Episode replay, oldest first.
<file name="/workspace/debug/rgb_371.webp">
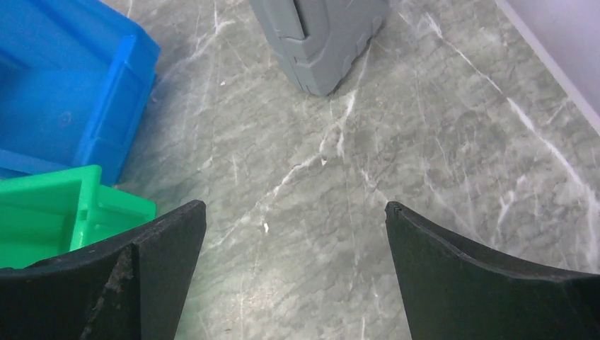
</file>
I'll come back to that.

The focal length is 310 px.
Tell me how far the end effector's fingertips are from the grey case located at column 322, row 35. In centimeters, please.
12.6 centimetres.
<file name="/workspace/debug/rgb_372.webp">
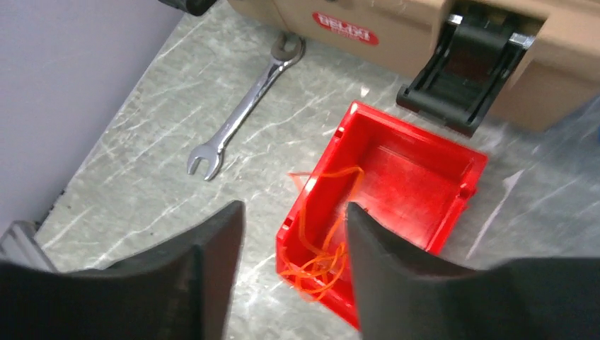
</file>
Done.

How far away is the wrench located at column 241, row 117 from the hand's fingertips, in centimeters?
27.3 centimetres.
